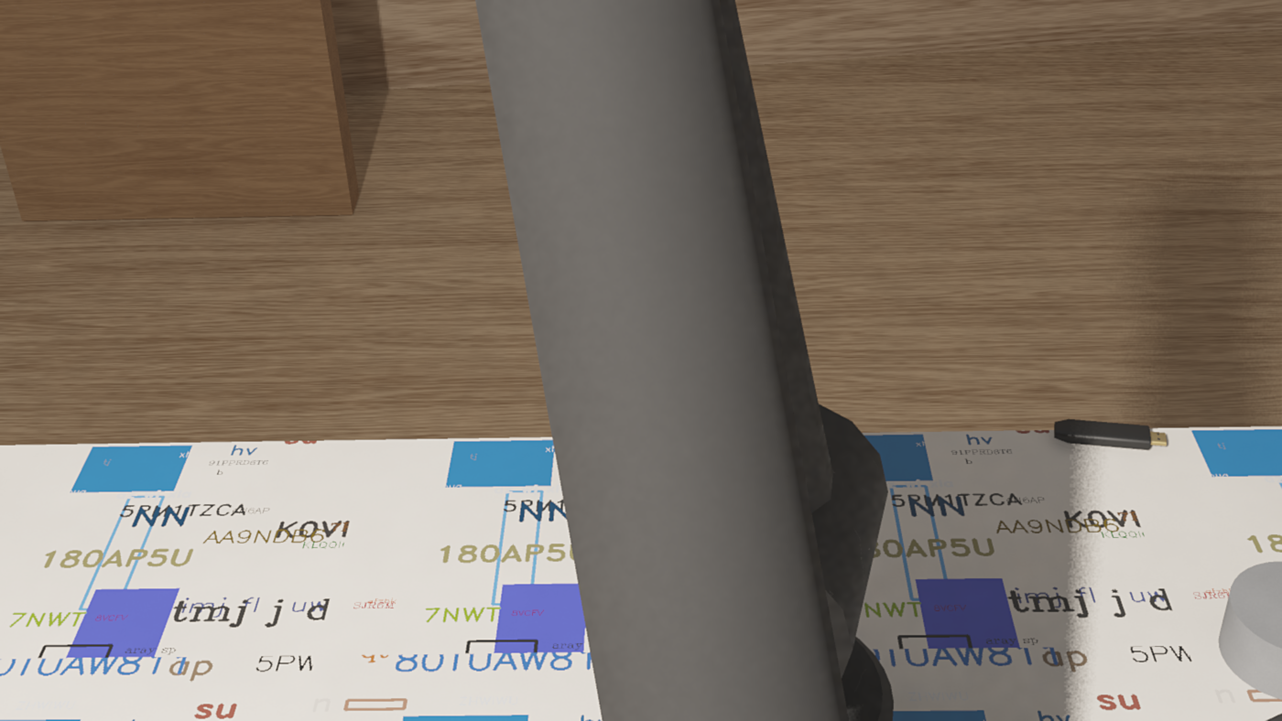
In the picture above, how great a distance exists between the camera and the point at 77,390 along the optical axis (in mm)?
2358

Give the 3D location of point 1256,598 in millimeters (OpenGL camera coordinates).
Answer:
(227, -88, -579)

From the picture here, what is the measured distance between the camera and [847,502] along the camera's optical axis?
483 mm

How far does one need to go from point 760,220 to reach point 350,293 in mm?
2200

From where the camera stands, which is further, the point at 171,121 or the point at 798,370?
the point at 171,121

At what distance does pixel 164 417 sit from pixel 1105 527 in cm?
186.7

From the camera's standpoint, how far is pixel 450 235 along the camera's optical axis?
270.9cm

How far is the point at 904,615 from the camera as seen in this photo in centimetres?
61.1

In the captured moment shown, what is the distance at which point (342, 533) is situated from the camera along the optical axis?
66.1cm

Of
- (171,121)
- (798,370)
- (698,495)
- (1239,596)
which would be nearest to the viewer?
(698,495)

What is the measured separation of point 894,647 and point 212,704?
256mm

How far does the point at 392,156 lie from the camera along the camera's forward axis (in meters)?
2.96

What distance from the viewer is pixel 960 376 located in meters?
2.32

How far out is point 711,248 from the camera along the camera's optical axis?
12.70 inches

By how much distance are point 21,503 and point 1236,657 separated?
0.50m

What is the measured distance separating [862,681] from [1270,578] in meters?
0.17

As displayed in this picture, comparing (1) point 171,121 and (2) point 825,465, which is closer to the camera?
(2) point 825,465

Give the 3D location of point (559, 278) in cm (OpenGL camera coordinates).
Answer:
(-1.7, 1.7, -32.6)

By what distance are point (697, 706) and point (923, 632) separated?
0.30 metres

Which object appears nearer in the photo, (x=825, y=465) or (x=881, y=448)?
(x=825, y=465)

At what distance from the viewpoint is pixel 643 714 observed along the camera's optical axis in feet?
1.06

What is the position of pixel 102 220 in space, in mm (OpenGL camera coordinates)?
(-956, 249, -2790)

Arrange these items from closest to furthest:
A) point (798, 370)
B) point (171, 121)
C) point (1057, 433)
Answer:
point (798, 370), point (1057, 433), point (171, 121)
